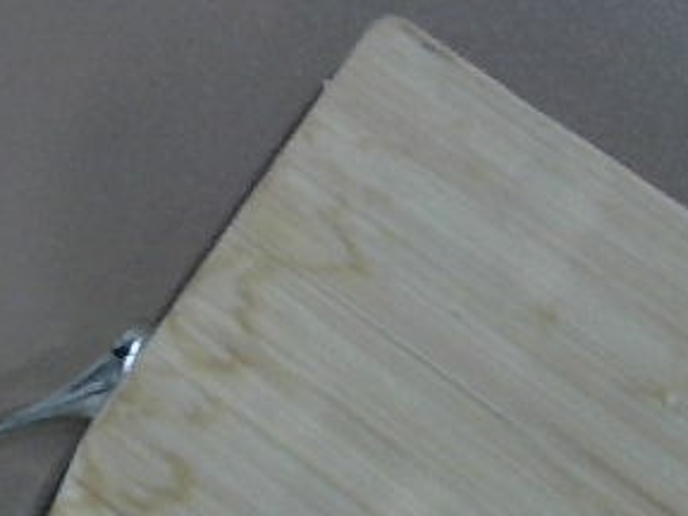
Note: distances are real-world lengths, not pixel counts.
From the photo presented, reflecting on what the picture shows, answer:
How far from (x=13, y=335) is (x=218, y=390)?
0.128 feet

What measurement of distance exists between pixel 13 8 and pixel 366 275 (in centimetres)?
7.6

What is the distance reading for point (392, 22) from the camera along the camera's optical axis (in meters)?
0.169

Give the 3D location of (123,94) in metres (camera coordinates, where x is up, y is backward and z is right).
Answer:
(0.027, -0.180, -0.037)

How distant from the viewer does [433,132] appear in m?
0.168

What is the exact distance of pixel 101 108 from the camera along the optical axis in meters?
0.180

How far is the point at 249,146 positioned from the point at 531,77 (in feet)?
0.152

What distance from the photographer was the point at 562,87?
18.1 cm

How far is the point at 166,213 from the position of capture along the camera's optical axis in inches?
7.04

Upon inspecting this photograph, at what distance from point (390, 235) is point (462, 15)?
0.134ft

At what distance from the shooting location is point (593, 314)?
16.7cm

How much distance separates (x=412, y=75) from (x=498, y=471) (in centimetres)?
6.0

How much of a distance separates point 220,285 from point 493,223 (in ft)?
0.135

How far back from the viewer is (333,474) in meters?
0.164

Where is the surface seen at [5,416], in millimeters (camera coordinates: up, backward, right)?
(-26, -177, -55)

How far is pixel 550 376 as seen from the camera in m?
0.166

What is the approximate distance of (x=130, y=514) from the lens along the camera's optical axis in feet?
0.537

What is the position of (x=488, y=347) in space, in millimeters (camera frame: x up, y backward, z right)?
(-13, -166, 21)
